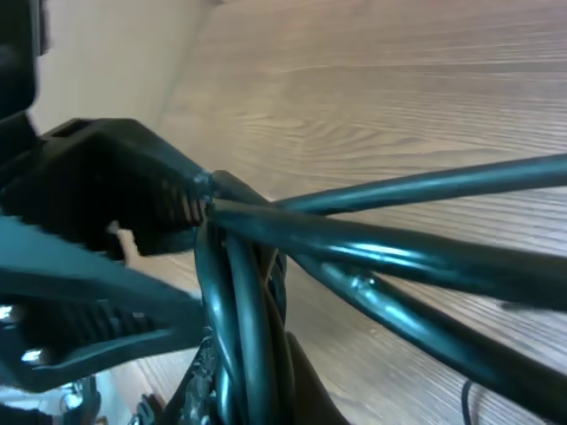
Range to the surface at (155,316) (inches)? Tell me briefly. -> The surface at (155,316) appears at a camera distance of 4.3 in.
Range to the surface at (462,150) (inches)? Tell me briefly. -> The surface at (462,150) appears at a camera distance of 15.7 in.
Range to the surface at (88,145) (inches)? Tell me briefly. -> The surface at (88,145) appears at a camera distance of 6.1 in.
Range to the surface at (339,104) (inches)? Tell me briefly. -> The surface at (339,104) appears at a camera distance of 20.9 in.
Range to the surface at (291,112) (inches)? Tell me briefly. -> The surface at (291,112) appears at a camera distance of 23.4 in.
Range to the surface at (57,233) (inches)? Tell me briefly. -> The surface at (57,233) appears at a camera distance of 5.7 in.
